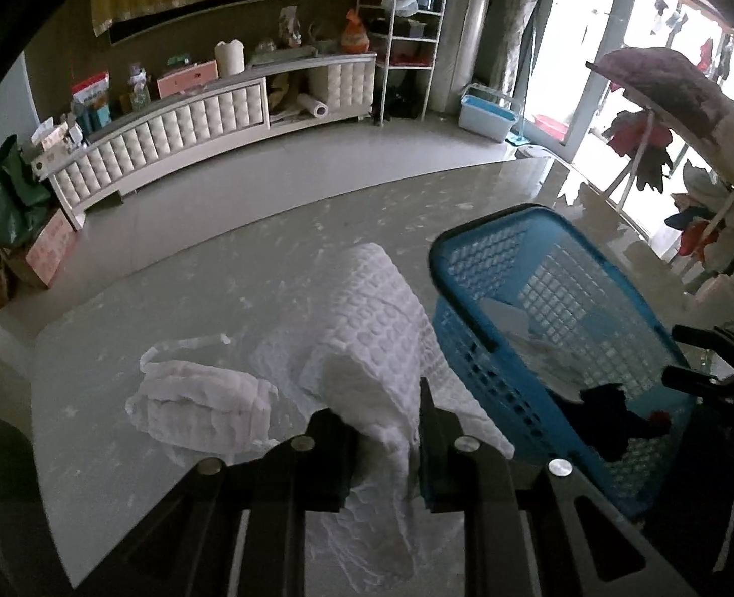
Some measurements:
* **point-to-point distance the surface at 160,510–the surface at 245,295:** 12 inches
* **farthest of the surface at 371,48 and the surface at 245,295:** the surface at 371,48
* **depth of the surface at 564,124:** 56 inches
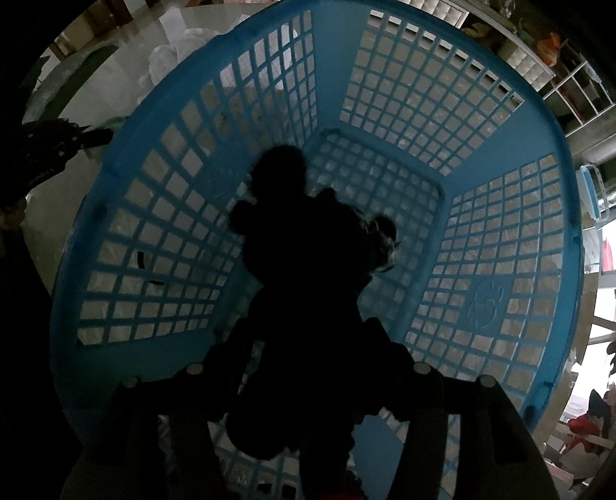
* **point-to-point distance the surface at 387,89–the surface at 161,166:** 8 inches
* **farthest of the surface at 341,70 and the surface at 422,448:** the surface at 341,70
* **depth of the surface at 161,166:** 5 inches
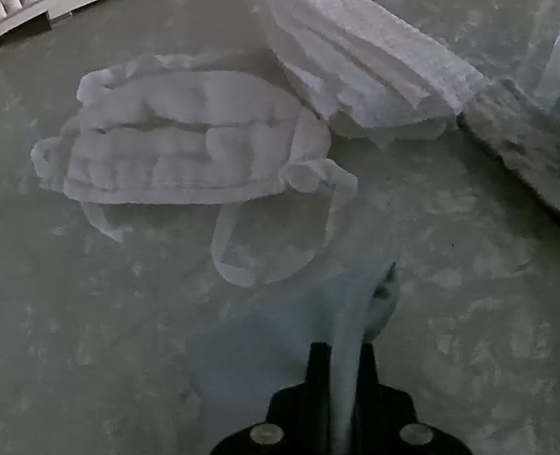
* **point-to-point distance the surface at 270,366–the surface at 385,125:** 5 inches
* **farthest of the surface at 469,284 and the surface at 353,379:** the surface at 469,284
* **depth of the surface at 385,125:** 7 inches
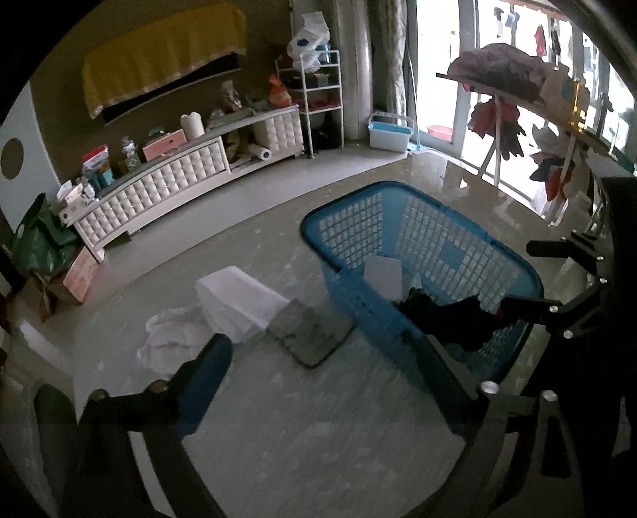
* **point-to-point distance the surface at 455,190–the surface at 377,174:** 8 inches
* **farthest of the surface at 512,231 and the surface at 455,190:** the surface at 455,190
* **depth of the surface at 409,153:** 65 inches
